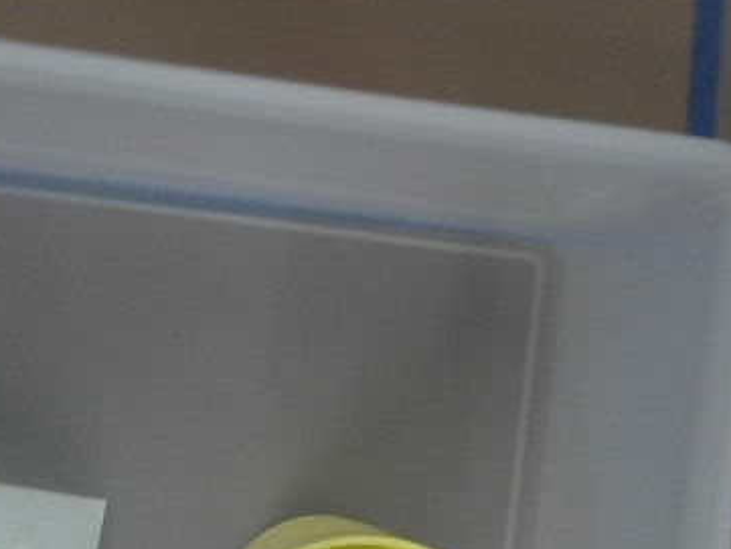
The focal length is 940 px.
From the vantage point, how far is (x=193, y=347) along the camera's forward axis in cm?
27.1

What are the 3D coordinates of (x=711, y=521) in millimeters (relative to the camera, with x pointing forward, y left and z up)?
(214, -77, -55)

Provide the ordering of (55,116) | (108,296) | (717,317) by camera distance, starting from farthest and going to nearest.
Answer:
1. (108,296)
2. (55,116)
3. (717,317)

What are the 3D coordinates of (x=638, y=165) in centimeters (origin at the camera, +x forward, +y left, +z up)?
(22.7, -6.5, 2.6)

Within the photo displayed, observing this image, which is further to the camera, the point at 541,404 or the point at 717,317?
the point at 541,404

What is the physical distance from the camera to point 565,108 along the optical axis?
0.946 feet

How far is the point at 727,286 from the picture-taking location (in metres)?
0.222

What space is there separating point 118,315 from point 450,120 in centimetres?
11.5

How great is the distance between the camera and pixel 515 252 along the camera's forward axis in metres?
0.284

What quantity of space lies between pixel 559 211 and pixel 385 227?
51 millimetres

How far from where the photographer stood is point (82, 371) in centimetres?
26.7

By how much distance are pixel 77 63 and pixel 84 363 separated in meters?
0.097

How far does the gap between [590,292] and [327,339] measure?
0.080 meters

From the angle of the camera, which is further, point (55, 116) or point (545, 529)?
point (545, 529)

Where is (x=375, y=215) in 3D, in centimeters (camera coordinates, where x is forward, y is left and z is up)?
(27.9, -0.3, 1.7)

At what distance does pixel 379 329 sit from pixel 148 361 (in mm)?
68

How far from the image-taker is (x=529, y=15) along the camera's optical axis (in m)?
0.288

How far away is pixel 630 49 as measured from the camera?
29.1cm

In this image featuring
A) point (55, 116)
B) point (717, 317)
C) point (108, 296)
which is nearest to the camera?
point (717, 317)

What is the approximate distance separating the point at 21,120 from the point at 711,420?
0.192m

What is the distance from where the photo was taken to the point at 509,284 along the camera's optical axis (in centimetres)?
28.3

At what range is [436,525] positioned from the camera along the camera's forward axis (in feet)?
0.912
